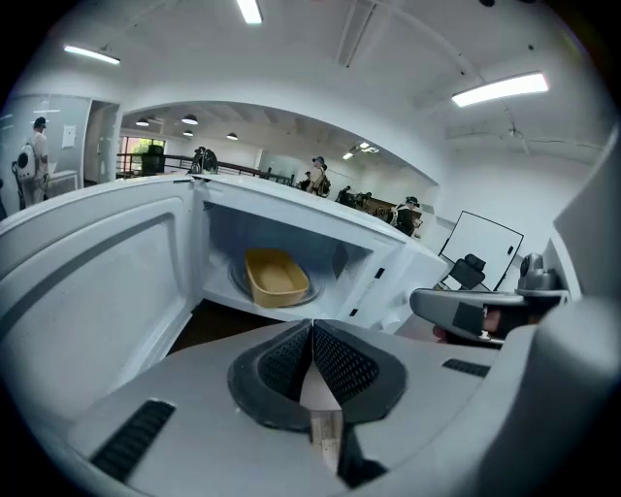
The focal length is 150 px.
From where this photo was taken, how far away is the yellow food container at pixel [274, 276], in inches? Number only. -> 13.7
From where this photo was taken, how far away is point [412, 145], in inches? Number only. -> 86.7
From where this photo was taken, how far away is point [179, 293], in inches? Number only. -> 7.5
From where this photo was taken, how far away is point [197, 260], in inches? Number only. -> 8.7
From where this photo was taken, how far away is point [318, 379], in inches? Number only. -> 8.5
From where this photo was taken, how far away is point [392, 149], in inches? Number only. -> 89.8
